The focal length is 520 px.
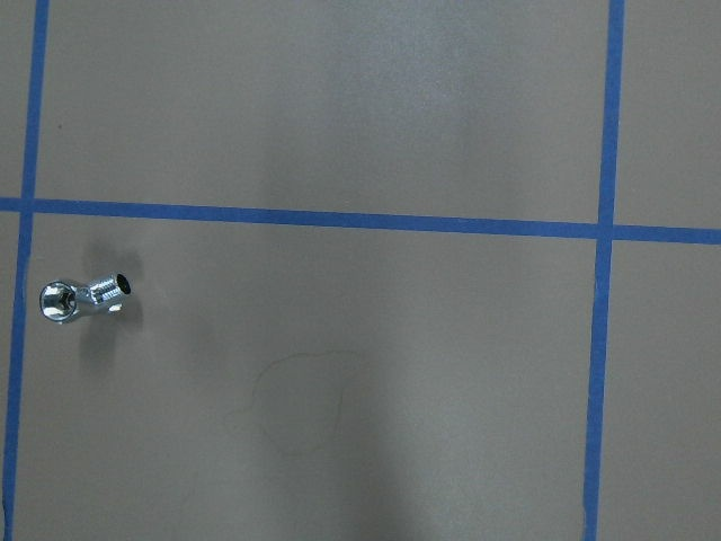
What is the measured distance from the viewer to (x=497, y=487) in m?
0.350

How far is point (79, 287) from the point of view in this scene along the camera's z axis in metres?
0.320

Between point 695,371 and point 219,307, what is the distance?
324mm

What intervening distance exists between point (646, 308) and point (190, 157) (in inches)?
12.89

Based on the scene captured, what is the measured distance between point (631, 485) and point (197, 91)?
400mm

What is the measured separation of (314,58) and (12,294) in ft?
0.902

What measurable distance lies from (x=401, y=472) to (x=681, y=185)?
0.269m

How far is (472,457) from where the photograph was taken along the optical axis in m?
0.352

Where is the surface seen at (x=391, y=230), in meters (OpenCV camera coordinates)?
(0.021, -0.026, 0.357)

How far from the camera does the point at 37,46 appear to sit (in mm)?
375

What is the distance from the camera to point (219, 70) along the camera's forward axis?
0.366m

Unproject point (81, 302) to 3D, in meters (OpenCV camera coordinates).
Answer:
(-0.172, 0.021, 0.319)

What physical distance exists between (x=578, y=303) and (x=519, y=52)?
175 millimetres

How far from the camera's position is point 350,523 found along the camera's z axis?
1.170 ft

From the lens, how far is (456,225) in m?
0.354

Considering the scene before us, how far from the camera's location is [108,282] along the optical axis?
334 millimetres

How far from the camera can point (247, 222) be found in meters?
0.364

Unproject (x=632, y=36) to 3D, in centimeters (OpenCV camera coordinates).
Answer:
(18.2, -15.6, 34.8)
